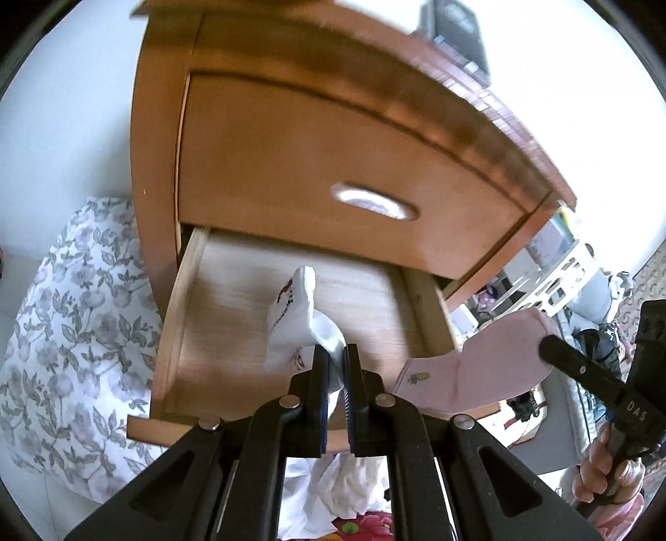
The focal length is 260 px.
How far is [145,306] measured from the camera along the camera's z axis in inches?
15.66

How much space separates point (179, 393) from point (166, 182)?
0.671 ft

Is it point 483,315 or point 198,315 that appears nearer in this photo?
point 198,315

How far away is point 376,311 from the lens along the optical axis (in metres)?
0.395

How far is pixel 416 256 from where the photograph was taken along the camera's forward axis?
0.981 feet

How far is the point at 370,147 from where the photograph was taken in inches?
7.22

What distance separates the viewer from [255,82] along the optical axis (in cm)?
12.8

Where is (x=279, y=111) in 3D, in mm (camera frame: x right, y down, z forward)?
(-38, -126, 150)

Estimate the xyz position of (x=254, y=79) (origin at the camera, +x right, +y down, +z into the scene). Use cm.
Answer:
(-5.3, -14.1, 12.6)

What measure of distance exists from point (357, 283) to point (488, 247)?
8.34 inches

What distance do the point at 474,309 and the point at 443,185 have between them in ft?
2.291

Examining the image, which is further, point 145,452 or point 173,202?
point 145,452

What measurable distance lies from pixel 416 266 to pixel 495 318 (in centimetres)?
57.8

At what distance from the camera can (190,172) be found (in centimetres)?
17.8

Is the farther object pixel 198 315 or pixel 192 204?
pixel 198 315

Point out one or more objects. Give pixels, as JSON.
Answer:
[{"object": "pink garment", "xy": [479, 366]}, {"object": "white garment", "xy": [291, 325]}]

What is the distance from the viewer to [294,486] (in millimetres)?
243

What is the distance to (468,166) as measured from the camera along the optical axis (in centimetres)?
19.7
